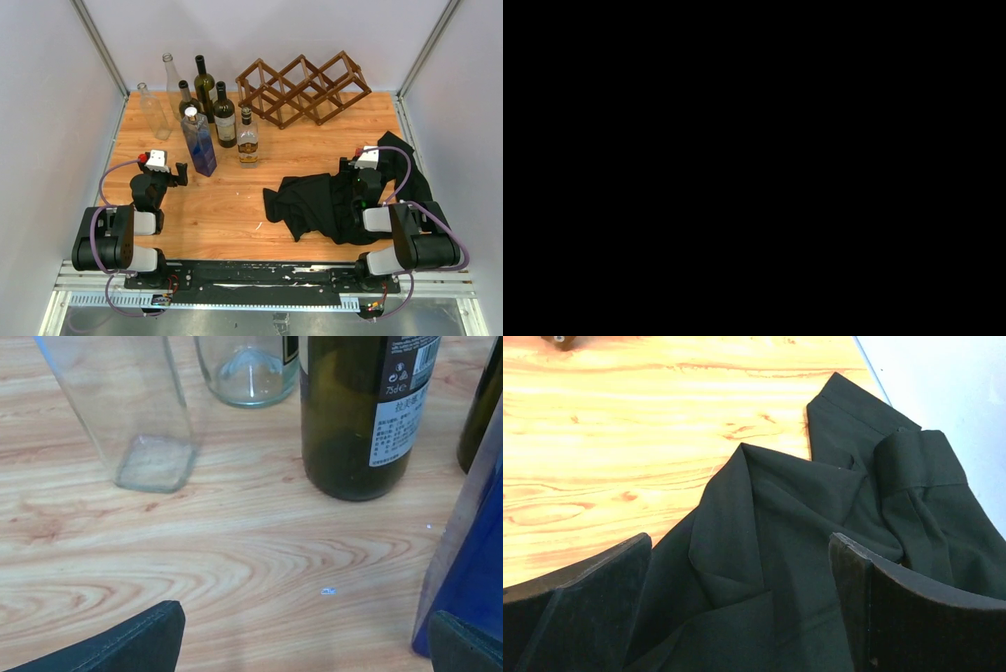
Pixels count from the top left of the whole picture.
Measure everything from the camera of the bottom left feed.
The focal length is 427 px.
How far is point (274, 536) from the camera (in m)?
0.275
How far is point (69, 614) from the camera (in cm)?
24.5
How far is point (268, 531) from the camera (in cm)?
27.8
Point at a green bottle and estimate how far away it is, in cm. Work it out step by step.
Pixel: (365, 412)
Edges: (301, 412), (422, 412)
Size in the image = 422 - 301 = 121 px
Actual size ≈ 7.0 cm
Depth = focal length * actual size / size in the image = 427 * 7.0 / 121 = 24.7 cm
